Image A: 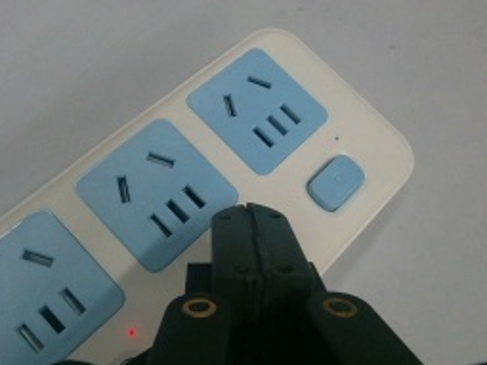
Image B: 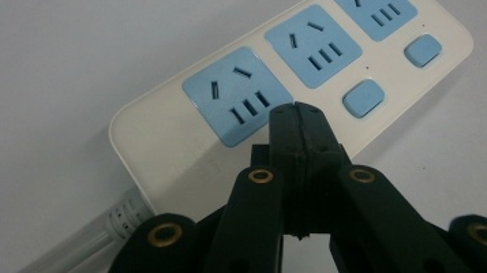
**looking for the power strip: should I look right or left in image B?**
right

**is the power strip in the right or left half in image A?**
left

